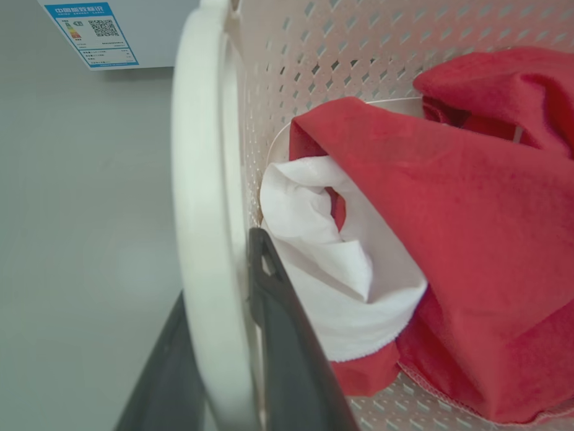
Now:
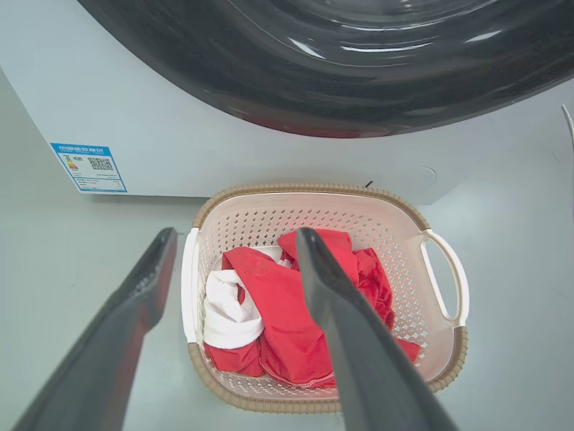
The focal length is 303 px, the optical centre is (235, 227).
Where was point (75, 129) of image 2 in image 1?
out of view
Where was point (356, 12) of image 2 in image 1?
out of view
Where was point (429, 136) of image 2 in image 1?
out of view
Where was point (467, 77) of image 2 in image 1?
out of view
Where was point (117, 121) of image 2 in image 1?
out of view
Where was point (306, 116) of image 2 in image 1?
out of view
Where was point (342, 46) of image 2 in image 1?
out of view
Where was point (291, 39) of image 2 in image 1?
out of view
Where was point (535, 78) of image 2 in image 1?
out of view
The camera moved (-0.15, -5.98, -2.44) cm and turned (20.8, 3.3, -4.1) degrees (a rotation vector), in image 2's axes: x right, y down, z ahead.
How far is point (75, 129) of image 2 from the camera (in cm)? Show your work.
Match in image 1: out of view, so can't triangulate
Depth ≈ 34.1 cm
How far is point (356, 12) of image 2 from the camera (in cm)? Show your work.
Match in image 1: out of view, so can't triangulate
Depth ≈ 23.4 cm
